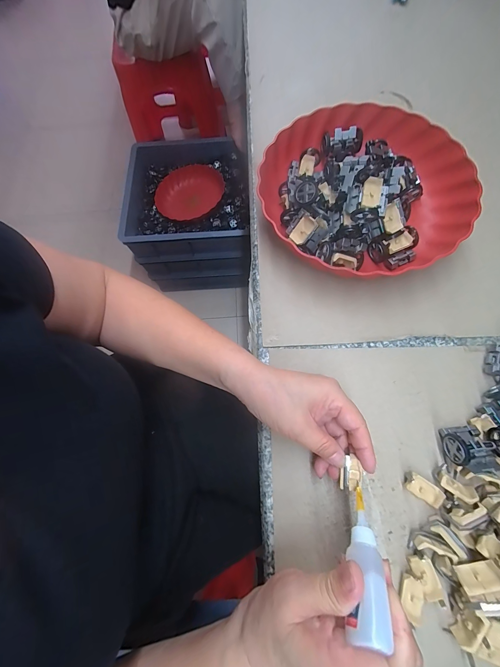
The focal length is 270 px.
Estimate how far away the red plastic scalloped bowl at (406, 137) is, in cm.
33.2
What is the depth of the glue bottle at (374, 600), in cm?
19.0
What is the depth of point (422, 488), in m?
0.25
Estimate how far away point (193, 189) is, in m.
1.00
